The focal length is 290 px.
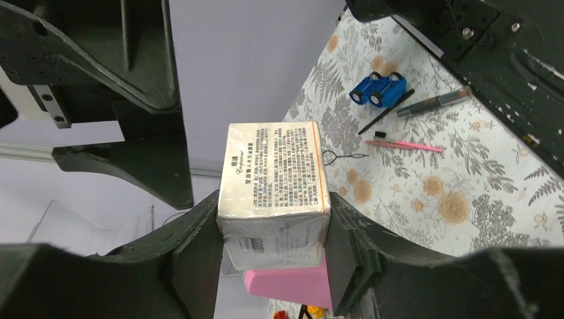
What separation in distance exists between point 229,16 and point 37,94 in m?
0.567

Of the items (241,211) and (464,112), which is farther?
(464,112)

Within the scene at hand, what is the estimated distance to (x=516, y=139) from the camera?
0.325m

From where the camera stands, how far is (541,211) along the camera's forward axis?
0.297 m

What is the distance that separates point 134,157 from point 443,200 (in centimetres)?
38.1

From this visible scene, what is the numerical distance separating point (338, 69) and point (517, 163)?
0.407m

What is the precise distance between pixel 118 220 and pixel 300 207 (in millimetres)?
841

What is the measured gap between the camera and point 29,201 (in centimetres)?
73.1

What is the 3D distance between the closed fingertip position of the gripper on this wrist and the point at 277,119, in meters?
0.812

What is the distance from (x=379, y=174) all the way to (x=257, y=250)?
0.404m

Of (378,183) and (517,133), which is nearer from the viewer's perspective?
(517,133)

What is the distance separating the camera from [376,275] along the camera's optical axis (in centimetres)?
7.0

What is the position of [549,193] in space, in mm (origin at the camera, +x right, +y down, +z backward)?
(276, 32, -293)

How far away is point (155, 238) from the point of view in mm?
84

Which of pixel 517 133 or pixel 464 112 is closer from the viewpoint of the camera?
pixel 517 133

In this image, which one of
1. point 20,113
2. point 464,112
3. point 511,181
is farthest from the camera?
point 464,112

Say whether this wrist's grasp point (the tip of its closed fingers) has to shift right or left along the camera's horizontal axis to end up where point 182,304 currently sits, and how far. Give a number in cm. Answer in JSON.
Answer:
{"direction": "left", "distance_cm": 2.4}

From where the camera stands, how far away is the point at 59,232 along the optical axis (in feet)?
2.323

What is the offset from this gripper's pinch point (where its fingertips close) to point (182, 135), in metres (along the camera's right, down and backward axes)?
(-0.085, -0.042, -0.098)

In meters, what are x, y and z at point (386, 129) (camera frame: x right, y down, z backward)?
(0.179, -0.057, -0.498)

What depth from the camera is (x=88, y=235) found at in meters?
0.732

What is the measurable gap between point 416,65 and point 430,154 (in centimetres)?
15.0

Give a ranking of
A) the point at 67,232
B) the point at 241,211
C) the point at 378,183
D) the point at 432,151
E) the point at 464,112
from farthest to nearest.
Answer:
the point at 67,232 > the point at 378,183 > the point at 432,151 > the point at 464,112 > the point at 241,211

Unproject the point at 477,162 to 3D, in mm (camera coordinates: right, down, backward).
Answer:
(245, 0, -359)

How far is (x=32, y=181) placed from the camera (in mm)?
767

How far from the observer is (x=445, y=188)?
15.40 inches

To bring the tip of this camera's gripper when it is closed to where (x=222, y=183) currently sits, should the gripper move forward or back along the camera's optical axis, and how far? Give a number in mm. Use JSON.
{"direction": "back", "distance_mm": 24}
